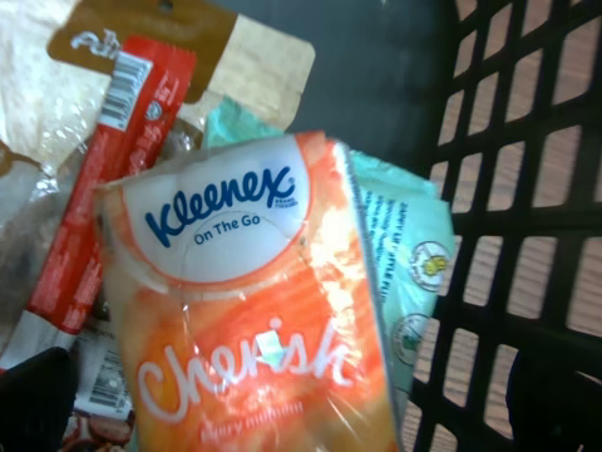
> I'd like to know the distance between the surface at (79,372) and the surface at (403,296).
5.5 inches
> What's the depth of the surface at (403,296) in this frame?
4.0 inches
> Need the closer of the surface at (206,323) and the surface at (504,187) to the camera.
The surface at (206,323)
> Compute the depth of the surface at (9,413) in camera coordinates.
2.7 inches
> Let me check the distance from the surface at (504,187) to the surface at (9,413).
6.2 inches
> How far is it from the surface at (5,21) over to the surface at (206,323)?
7.5 inches
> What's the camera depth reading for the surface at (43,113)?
7.0 inches
